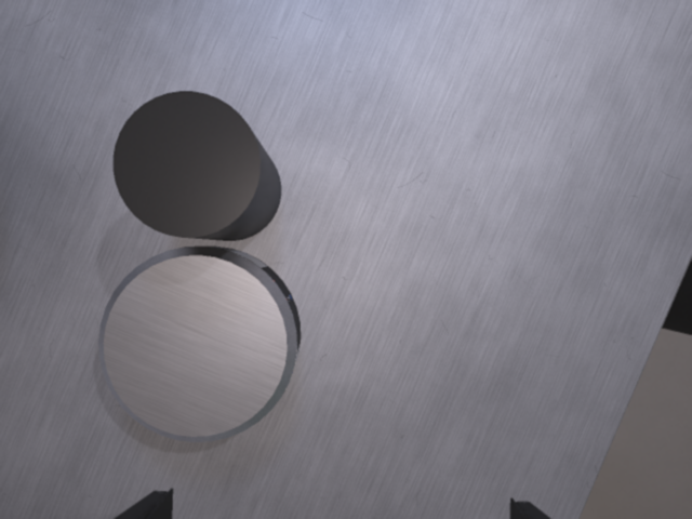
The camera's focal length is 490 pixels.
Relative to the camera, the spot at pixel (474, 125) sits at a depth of twenty-four centimetres.
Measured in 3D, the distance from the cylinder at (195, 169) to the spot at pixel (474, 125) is fourteen centimetres.
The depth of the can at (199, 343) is twenty-one centimetres.
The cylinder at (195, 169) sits seventeen centimetres from the camera.
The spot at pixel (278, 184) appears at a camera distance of twenty-three centimetres.
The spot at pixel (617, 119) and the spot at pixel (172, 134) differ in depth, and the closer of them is the spot at pixel (172, 134).
